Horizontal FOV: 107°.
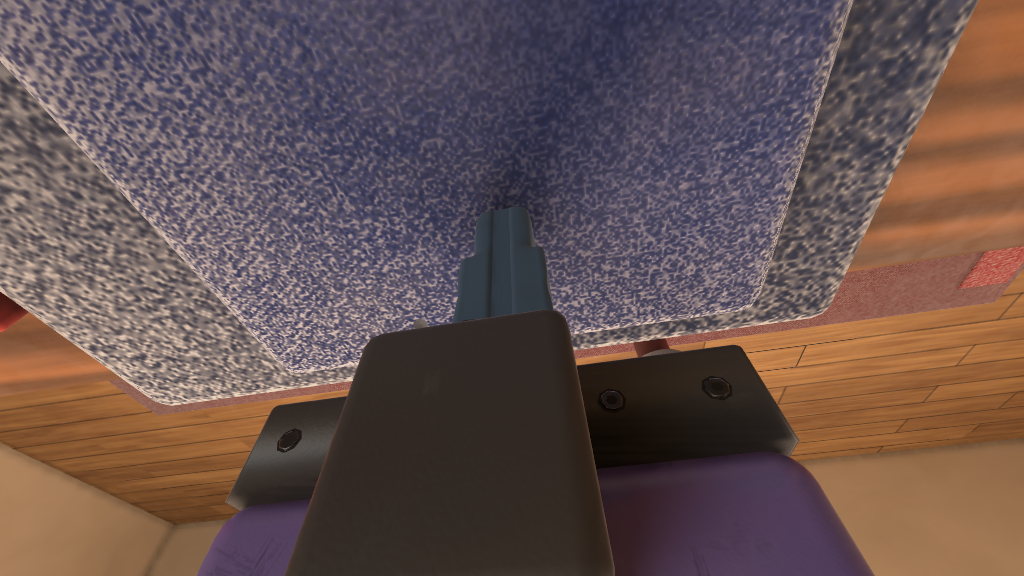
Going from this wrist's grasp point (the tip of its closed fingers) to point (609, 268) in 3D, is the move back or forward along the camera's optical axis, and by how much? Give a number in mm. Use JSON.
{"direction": "forward", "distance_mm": 25}

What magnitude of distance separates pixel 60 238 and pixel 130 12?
15.3 centimetres

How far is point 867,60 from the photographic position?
0.152 meters

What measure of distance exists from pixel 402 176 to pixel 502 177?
39 mm

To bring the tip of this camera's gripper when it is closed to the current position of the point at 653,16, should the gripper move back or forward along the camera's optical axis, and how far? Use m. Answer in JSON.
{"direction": "back", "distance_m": 0.039}

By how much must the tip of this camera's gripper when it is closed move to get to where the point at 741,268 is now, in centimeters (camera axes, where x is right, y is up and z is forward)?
(11.1, -1.1, 2.7)

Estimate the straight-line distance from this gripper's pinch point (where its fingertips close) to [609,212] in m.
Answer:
0.045

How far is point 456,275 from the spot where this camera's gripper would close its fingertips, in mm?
38

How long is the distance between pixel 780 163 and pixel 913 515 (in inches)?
102.04

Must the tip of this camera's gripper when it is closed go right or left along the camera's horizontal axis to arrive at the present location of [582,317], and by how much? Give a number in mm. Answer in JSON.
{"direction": "right", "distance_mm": 39}

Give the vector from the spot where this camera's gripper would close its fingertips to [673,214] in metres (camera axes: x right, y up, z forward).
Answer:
(0.070, 0.011, 0.007)

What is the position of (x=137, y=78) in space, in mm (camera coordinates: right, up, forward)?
(-123, 69, 126)

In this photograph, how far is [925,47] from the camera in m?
0.150

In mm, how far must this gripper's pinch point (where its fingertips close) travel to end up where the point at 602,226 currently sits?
42

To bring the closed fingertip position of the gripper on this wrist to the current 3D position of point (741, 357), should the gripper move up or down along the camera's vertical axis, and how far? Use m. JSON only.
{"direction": "down", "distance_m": 0.033}

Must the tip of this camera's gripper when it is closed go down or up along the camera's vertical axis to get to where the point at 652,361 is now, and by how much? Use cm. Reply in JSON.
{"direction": "down", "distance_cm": 3.4}

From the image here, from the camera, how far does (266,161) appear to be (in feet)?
0.475

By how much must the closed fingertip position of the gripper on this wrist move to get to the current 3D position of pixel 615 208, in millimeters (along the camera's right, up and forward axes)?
(45, 13, 4)

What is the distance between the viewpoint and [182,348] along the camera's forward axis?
0.252 meters

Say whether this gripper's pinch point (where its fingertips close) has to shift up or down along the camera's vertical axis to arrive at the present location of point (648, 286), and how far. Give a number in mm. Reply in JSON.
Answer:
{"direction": "down", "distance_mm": 19}
